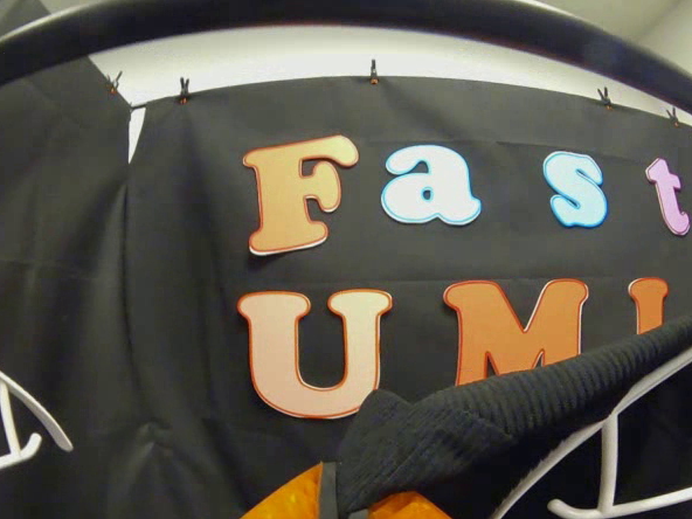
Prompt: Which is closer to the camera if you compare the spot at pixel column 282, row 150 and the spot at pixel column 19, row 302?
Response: spot at pixel column 19, row 302

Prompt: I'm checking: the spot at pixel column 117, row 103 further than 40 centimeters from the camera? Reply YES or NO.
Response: YES

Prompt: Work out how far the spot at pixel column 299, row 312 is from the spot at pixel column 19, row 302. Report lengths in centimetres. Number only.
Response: 52.8

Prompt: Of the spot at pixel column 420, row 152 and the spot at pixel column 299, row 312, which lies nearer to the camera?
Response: spot at pixel column 299, row 312

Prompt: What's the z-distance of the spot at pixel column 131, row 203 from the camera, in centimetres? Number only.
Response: 81.9

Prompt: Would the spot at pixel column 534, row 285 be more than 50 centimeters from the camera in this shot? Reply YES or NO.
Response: YES

